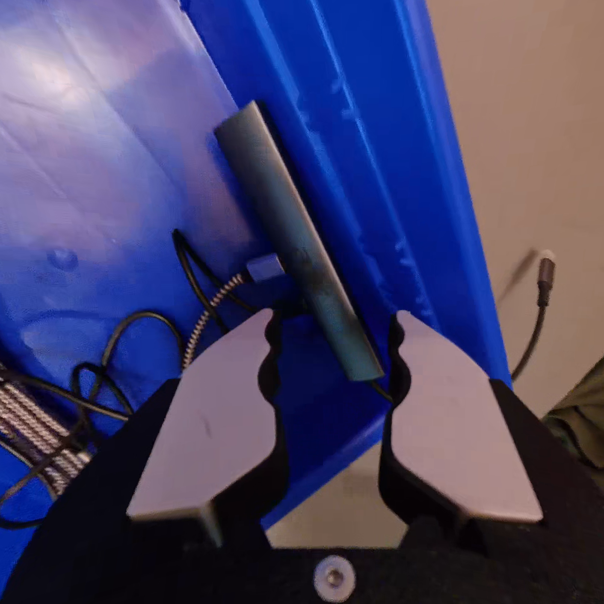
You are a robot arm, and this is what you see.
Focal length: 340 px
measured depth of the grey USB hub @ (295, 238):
5 inches
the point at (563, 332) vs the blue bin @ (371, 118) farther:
the point at (563, 332)
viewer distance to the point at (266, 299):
7 inches
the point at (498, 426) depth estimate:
3 inches
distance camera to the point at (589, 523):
2 inches
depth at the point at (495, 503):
2 inches
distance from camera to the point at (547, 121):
8 inches
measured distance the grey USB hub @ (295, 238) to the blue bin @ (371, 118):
2 inches
